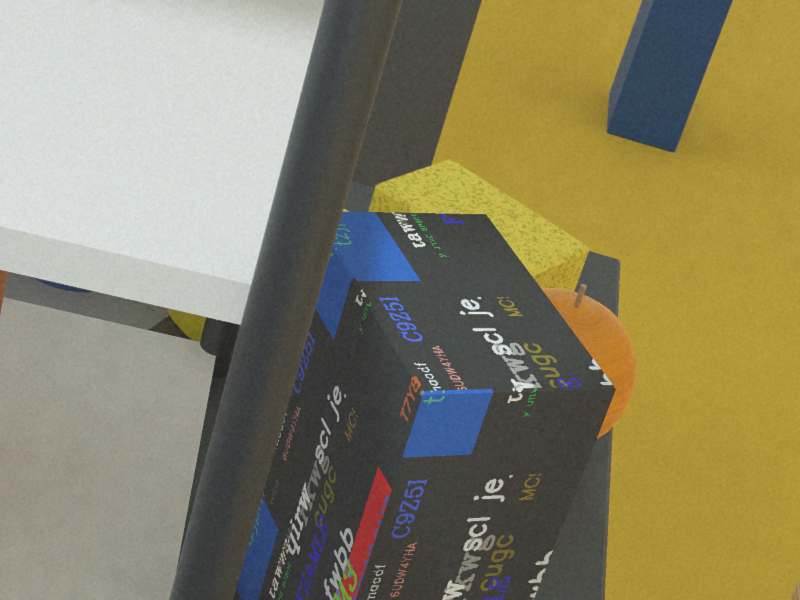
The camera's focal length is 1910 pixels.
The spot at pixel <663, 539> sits 2.3 m from the camera.
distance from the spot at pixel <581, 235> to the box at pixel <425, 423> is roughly 2.4 m
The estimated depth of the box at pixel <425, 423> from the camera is 0.5 m.
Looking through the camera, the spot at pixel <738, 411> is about 2.6 m away.
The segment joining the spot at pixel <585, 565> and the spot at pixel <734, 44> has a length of 3.1 m.
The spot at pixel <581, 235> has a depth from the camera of 2.9 m.
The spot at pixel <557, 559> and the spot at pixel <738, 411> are 1.9 m apart.
